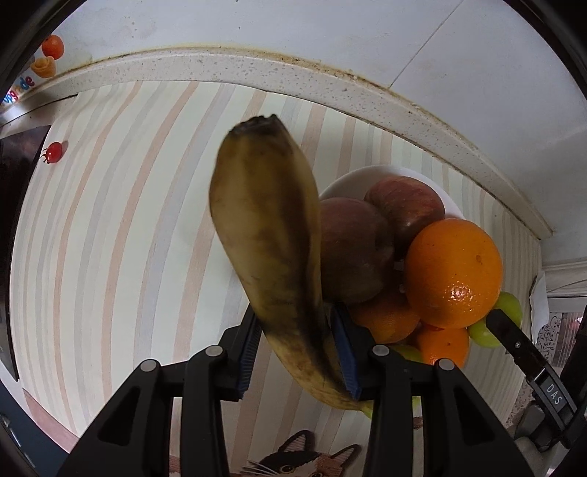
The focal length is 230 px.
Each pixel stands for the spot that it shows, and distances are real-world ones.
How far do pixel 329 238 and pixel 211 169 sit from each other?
0.428 ft

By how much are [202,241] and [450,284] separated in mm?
171

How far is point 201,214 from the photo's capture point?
0.171 m

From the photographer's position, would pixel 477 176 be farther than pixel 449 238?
Yes

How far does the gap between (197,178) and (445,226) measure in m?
0.186

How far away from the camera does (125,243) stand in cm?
15.5

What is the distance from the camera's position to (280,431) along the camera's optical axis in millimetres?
158

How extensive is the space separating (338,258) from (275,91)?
0.659 ft

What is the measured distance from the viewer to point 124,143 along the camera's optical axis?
162 millimetres

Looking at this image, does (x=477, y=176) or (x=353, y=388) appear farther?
(x=477, y=176)

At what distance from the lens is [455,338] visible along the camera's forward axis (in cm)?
14.0

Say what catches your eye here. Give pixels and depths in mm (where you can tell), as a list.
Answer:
- speckled stone ledge [257, 70]: 169 mm
- striped counter [128, 220]: 157 mm
- white bowl [352, 180]: 166 mm
- cat-print mat [294, 459]
- brown-spotted banana [272, 250]
- cherry tomato [53, 152]

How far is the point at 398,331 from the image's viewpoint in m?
0.130

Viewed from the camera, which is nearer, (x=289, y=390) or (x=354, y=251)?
(x=354, y=251)

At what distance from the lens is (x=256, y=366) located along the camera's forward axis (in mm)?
164

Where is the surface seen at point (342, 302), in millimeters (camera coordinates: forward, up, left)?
(113, -28, -25)

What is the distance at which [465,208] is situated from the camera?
0.231m

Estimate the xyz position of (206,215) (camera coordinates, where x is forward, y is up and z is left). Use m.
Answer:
(0.172, 0.027, 0.072)
